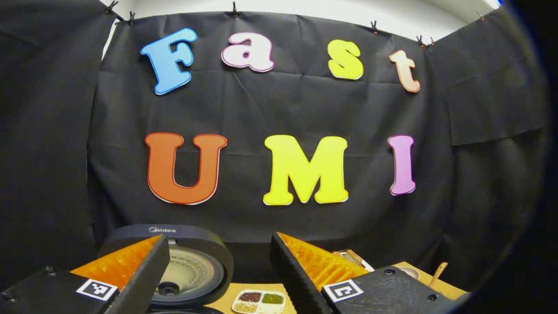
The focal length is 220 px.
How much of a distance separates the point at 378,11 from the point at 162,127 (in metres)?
1.646

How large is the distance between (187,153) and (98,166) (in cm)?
38.7

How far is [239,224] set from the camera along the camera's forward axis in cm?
76.6

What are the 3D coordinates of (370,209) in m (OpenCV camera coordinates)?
(0.401, 0.256, 0.855)

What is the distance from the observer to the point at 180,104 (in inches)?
30.52

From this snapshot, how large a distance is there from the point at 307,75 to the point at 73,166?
105.7 cm

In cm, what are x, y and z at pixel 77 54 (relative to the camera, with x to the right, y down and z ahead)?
(-78.4, -46.9, 49.4)

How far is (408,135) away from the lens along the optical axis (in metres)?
0.922

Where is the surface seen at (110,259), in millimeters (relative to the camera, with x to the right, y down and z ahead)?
(-88, 70, 82)

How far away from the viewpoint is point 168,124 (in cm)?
75.2

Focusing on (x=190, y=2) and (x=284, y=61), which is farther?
(x=190, y=2)

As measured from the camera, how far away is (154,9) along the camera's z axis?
1.100 m

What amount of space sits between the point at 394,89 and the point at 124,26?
1439mm

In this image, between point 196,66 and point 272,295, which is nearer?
point 272,295

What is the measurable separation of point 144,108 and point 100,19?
601 millimetres

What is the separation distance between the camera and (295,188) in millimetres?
827

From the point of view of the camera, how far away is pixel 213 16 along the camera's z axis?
32.96 inches

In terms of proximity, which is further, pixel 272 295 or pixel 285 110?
pixel 285 110

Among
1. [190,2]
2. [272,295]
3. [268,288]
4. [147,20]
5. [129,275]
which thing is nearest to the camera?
[129,275]

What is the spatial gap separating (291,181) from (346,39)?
0.857 metres

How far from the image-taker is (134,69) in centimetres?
73.1

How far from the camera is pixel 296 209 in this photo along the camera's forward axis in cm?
81.6

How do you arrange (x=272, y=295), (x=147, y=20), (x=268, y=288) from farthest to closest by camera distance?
(x=147, y=20) → (x=268, y=288) → (x=272, y=295)
